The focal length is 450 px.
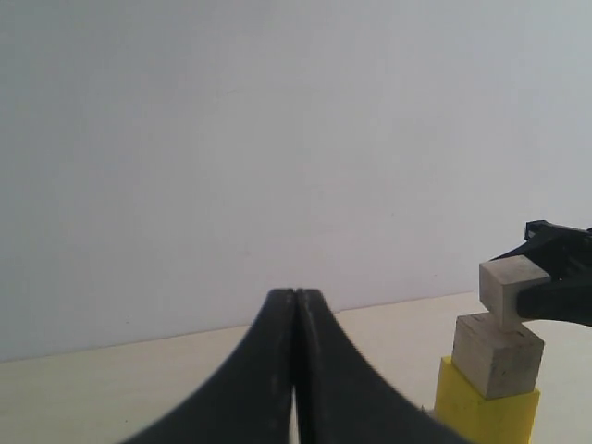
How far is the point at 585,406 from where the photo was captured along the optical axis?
567mm

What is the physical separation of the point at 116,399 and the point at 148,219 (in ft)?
0.75

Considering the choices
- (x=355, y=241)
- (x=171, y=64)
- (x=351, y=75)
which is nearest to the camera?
(x=171, y=64)

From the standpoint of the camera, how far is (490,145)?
0.74 metres

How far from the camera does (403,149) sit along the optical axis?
701 mm

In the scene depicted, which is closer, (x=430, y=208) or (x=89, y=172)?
(x=89, y=172)

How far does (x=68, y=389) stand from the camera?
1.903 ft

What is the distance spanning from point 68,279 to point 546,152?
76.9 centimetres

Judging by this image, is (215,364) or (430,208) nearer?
(215,364)

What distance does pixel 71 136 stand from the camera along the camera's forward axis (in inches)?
22.55

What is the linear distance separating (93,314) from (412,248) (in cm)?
50.2

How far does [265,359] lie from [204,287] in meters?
0.63

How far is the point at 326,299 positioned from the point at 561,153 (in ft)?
1.54

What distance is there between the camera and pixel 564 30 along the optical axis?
70.7 cm

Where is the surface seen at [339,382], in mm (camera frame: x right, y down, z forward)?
(7, 29, 75)

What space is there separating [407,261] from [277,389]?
0.73 m

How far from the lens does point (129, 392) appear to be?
576 mm

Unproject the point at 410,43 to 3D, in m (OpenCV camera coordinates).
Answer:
(0.164, -0.223, 0.648)

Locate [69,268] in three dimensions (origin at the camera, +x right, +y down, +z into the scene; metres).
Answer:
(-0.305, 0.091, 0.625)

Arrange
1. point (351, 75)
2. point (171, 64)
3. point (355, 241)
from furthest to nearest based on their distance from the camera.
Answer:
1. point (355, 241)
2. point (351, 75)
3. point (171, 64)

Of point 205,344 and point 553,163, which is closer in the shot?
point 205,344

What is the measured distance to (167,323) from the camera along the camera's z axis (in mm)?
688

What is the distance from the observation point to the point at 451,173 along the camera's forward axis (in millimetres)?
738
